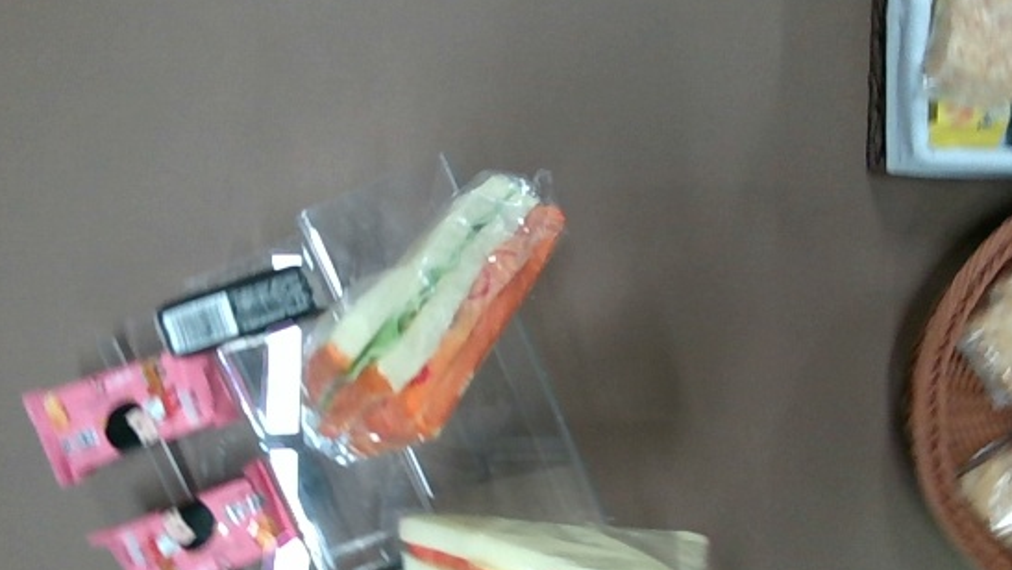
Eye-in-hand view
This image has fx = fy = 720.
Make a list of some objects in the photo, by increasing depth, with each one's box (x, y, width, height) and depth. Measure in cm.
wrapped sandwich: [303, 174, 261, 285]; 23.9 cm
pink snack packet: [22, 353, 217, 134]; 42.2 cm

